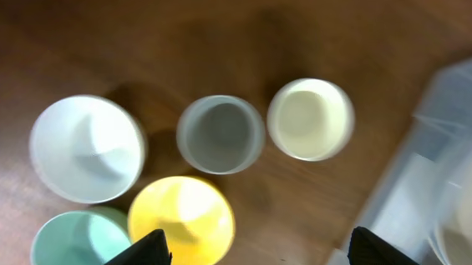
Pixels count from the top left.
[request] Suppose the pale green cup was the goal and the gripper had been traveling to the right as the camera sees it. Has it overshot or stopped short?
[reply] overshot
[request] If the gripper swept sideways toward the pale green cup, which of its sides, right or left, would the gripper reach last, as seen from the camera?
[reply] left
